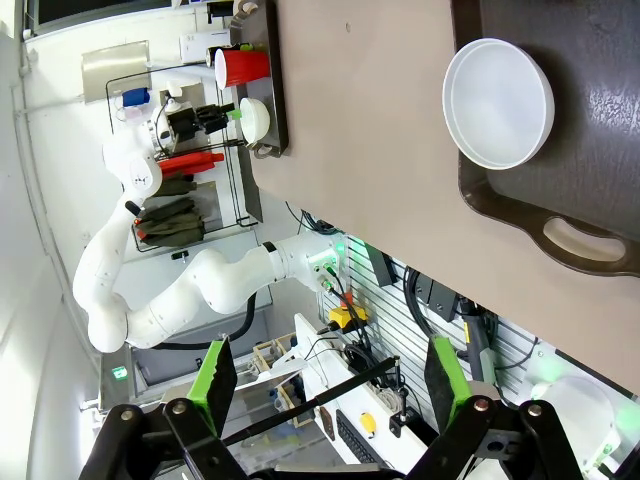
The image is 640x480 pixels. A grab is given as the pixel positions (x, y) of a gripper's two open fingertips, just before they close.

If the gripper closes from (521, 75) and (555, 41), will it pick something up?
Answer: Yes

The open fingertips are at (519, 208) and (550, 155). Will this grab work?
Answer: No

